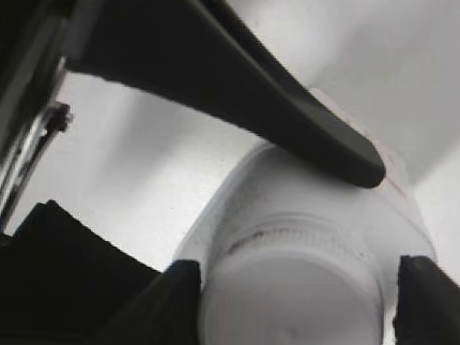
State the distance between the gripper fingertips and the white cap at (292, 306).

~1.6cm

